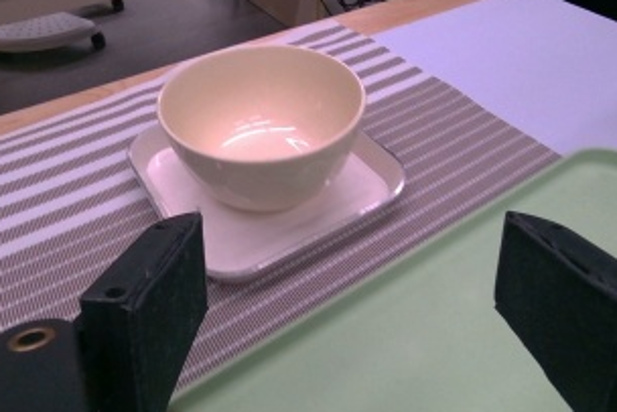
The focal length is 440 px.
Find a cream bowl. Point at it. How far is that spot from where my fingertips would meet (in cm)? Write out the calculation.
Where the fingertips would meet: at (344, 244), depth ≈ 11.4 cm
Cream bowl: at (260, 106), depth ≈ 30.8 cm
Ahead = object depth − fingertip depth = 30.8 − 11.4 = 19.4 cm
Right of the fingertips ≈ -4.2 cm
Down from the fingertips ≈ -8.3 cm
Straight-line distance = √(ahead² + right² + down²) = √(19.4² + (-4.2)² + (-8.3)²) = 21.5 cm
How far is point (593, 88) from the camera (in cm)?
39.1
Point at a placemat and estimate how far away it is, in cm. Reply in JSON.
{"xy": [11, 216], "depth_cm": 28.2}
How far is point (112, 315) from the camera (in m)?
0.066
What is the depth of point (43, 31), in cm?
152.0
